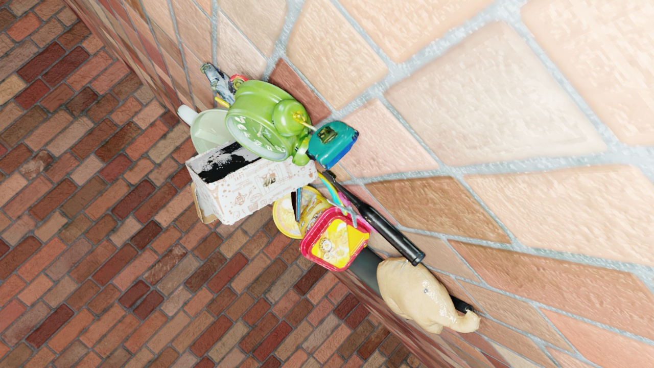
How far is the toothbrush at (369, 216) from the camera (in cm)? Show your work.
Edges: (323, 171), (420, 261)
Actual size across the view ≈ 21.2 cm
Apparent size = √((420 - 323)² + (261 - 171)²) = 132 px
Focal length ≈ 470 px
Distance = focal length × actual size / apparent size = 470 × 21.2 / 132 = 75.5 cm
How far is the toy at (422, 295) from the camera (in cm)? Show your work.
Edges: (388, 258), (469, 332)
Actual size across the view ≈ 18.8 cm
Apparent size = √((469 - 388)² + (332 - 258)²) = 110 px
Distance = focal length × actual size / apparent size = 470 × 18.8 / 110 = 80.3 cm
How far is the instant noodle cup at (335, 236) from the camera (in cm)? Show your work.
Edges: (351, 217), (317, 263)
Actual size across the view ≈ 11.2 cm
Apparent size = √((351 - 317)² + (263 - 217)²) = 57 px
Distance = focal length × actual size / apparent size = 470 × 11.2 / 57 = 92.4 cm
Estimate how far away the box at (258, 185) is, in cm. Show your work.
Edges: (203, 216), (313, 161)
Actual size across the view ≈ 21.1 cm
Apparent size = √((313 - 203)² + (216 - 161)²) = 123 px
Distance = focal length × actual size / apparent size = 470 × 21.1 / 123 = 80.6 cm
